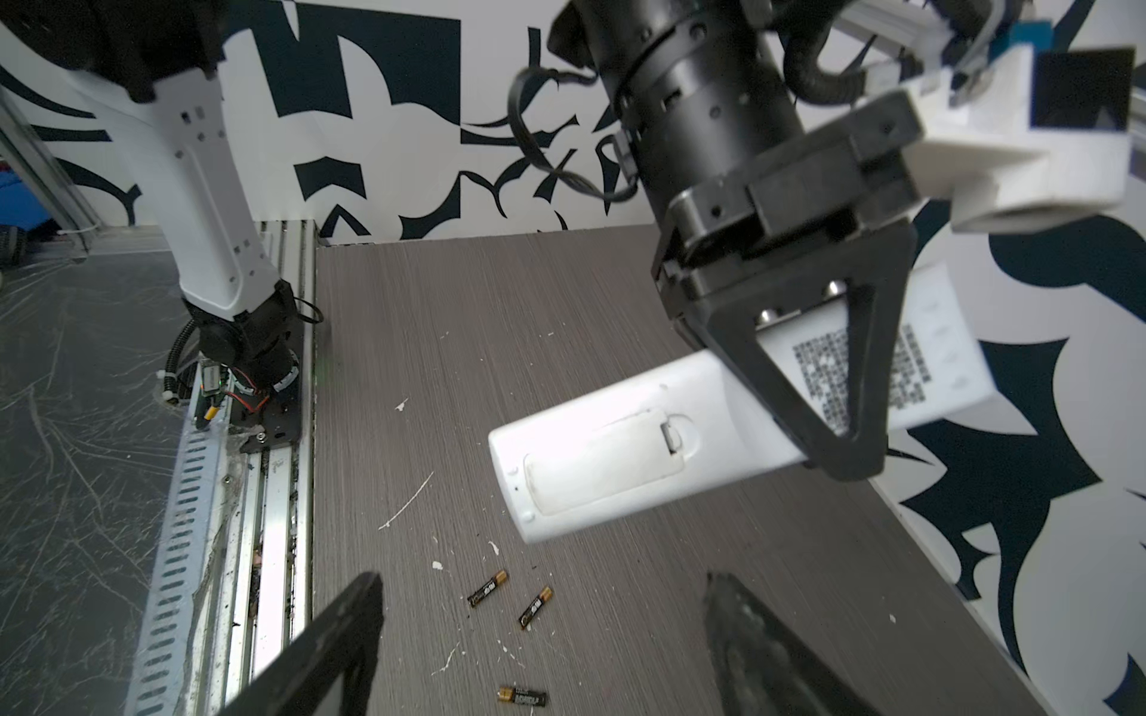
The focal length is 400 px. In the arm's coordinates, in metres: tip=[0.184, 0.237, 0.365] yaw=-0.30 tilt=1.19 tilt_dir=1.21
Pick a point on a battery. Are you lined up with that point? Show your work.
Battery: at (499, 577)
Going straight down, the gripper lands at: (482, 699)
Error right in the picture ≈ 0.007 m
Error up in the picture ≈ 0.093 m
Picture right, in the arm's axes = (cos(yaw), sin(yaw)) = (cos(-0.30), sin(-0.30)) = (0.955, -0.296)
Picture up, in the arm's axes = (-sin(yaw), cos(yaw)) = (0.296, 0.955)
Move = error right * picture right + error up * picture up = 0.007 * (0.955, -0.296) + 0.093 * (0.296, 0.955) = (0.034, 0.087) m
Goal = tip + move = (0.184, 0.237) + (0.034, 0.087) = (0.218, 0.324) m
Length of the move = sqrt(0.034^2 + 0.087^2) = 0.093 m
Lined up (within 0.02 m)? 0.093 >= 0.02, so no
